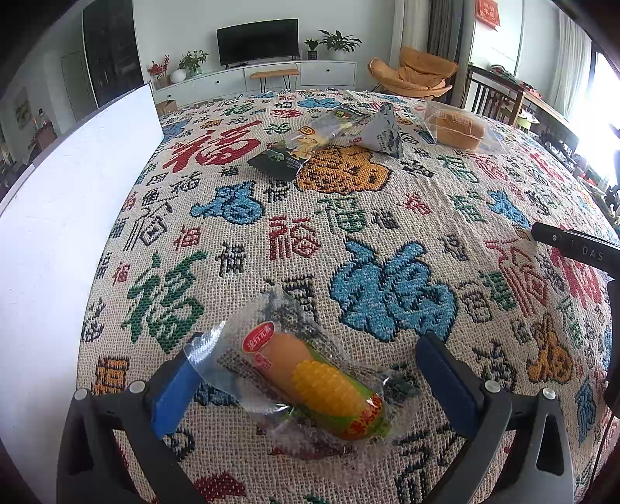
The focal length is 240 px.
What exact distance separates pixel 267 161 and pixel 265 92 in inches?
14.50

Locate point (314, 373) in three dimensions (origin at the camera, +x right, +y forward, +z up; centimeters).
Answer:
(0.0, 8.5, -4.1)

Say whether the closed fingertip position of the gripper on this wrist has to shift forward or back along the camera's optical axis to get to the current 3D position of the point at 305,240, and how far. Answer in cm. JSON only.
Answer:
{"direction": "forward", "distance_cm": 2.0}

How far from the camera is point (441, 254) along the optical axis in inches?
5.68

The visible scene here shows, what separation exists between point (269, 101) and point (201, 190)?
0.924 feet

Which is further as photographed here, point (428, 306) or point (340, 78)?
point (340, 78)

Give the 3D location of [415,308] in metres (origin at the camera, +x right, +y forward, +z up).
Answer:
(0.056, 0.122, -0.023)

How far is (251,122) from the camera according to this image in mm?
282

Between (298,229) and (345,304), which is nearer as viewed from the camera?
(345,304)

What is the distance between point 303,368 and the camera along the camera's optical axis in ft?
0.29

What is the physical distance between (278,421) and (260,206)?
142mm

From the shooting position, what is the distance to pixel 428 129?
0.23 m

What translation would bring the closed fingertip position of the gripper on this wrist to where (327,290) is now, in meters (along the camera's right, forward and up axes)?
(0.008, -0.001, 0.022)

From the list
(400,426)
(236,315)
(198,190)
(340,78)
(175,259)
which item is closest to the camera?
(400,426)

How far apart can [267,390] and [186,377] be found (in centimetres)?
3.6

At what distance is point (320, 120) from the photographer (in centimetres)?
23.7

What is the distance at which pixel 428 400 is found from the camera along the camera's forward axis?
0.09m

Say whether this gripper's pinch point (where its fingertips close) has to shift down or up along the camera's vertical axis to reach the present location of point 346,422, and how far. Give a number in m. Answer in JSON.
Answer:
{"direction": "down", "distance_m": 0.023}

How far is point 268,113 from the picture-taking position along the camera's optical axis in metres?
0.30

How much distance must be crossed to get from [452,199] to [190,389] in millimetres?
230

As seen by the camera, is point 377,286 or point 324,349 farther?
point 377,286

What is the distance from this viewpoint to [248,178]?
193mm

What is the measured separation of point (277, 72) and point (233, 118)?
7.596ft

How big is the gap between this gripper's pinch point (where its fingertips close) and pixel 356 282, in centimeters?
3.6

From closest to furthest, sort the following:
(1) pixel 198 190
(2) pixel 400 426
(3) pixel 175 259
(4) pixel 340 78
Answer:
(2) pixel 400 426
(3) pixel 175 259
(1) pixel 198 190
(4) pixel 340 78

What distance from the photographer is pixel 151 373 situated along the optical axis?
0.10m

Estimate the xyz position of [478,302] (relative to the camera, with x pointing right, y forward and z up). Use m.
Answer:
(0.102, 0.122, -0.022)
